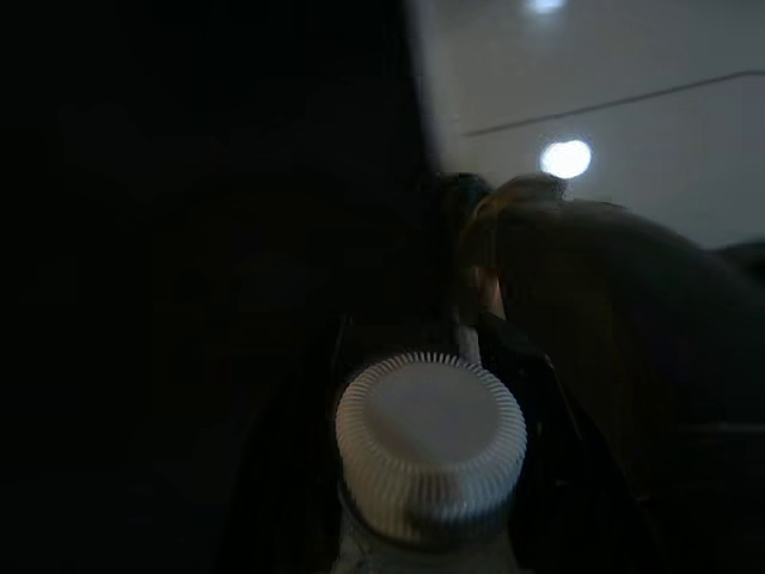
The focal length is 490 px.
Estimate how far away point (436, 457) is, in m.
0.064
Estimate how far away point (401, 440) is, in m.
0.066
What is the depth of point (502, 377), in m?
0.086
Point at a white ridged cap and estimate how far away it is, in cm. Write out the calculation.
Position in the image: (432, 429)
Opposite edges: (340, 448), (525, 448)
Size in the image = 525 - 340 = 185 px
Actual size ~ 2.6 cm
Distance from the camera = focal length * actual size / size in the image = 490 * 2.6 / 185 = 6.9 cm
